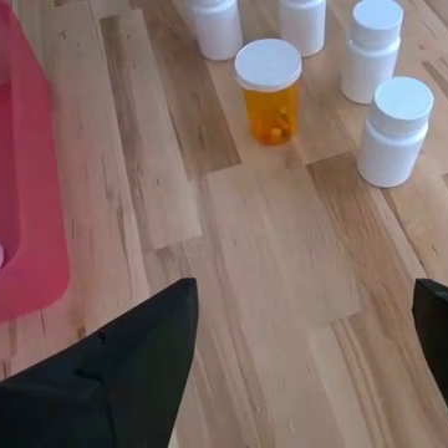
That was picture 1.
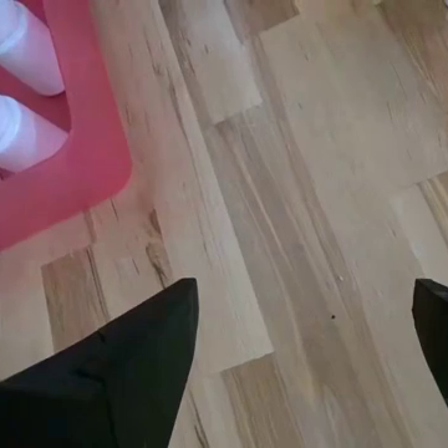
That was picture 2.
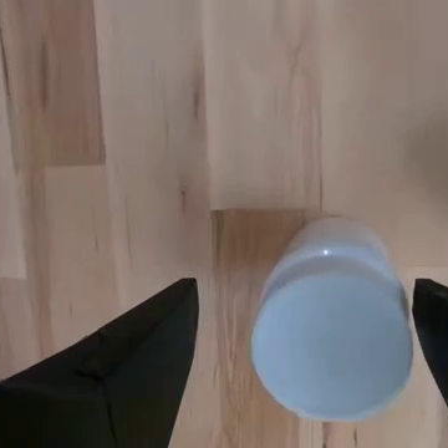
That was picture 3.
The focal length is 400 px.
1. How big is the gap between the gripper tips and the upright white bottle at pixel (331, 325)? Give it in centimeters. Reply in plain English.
I estimate 2.2 cm.
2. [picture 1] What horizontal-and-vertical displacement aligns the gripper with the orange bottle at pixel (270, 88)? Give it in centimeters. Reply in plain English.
1.3 cm left and 4.6 cm up to line up with the orange bottle at pixel (270, 88).
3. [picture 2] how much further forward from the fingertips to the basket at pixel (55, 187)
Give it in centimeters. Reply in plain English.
Estimated 12.8 cm.
